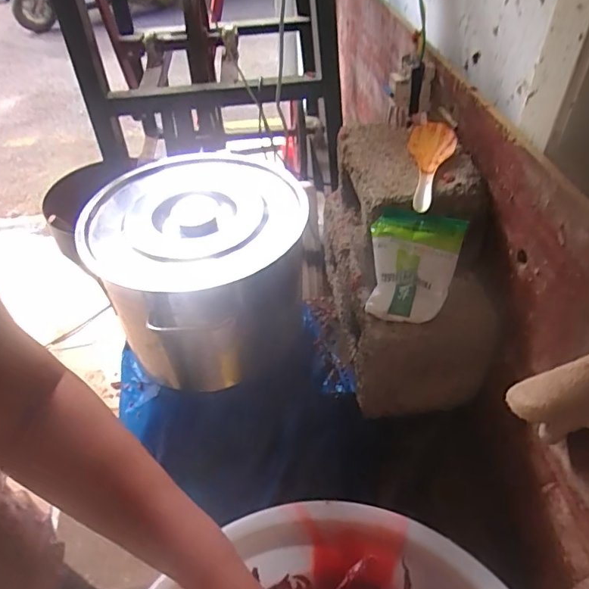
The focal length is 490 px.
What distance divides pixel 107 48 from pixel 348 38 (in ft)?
2.032

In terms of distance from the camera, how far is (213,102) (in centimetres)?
103.1

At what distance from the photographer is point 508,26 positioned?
27.05 inches

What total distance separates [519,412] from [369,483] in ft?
1.695

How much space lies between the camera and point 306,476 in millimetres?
873

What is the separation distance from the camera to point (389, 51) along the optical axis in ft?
3.386

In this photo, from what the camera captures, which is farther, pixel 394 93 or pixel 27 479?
pixel 394 93

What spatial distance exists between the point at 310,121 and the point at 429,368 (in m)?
0.957

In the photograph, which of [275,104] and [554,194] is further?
[275,104]

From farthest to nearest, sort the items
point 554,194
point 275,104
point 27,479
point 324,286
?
point 324,286, point 275,104, point 554,194, point 27,479

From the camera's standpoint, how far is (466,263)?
742 millimetres

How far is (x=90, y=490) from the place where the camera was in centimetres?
35.9

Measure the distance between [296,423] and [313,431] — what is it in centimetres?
3.5

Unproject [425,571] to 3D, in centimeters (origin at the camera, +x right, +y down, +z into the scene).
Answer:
(16.8, 35.8, 63.5)

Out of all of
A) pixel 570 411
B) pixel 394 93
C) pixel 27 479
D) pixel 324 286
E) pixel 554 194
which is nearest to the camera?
pixel 27 479

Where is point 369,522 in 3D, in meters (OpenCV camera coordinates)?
(0.100, 0.302, 0.649)

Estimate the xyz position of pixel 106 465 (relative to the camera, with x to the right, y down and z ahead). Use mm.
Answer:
(-142, 129, 367)

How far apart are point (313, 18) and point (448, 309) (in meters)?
0.969

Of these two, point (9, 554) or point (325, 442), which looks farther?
point (325, 442)

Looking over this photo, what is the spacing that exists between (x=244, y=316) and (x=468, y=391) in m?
0.377

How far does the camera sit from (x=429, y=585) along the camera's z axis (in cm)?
64.1

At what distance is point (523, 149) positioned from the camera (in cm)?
58.7

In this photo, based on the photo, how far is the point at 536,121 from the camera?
1.994 feet
